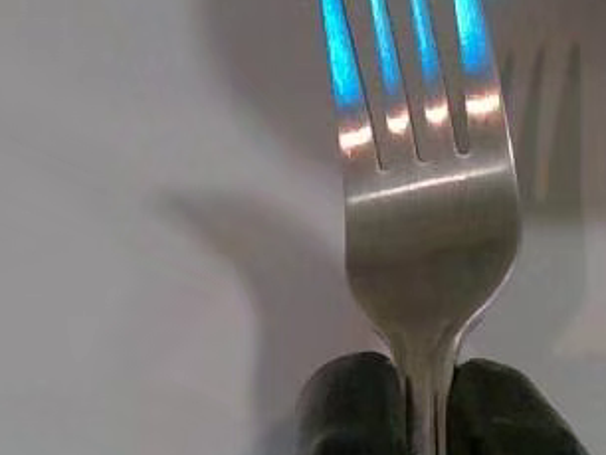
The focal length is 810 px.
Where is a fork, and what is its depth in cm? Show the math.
Location: (430, 179)
Endpoints: (348, 266), (517, 248)
Size in the image = √((517 − 348)² + (266 − 248)²) = 170 px
True size ≈ 2.4 cm
Depth = focal length × true size / size in the image = 810 × 2.4 / 170 = 11.4 cm
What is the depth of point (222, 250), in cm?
14.0
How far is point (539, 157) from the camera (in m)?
0.140
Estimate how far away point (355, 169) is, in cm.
12.1
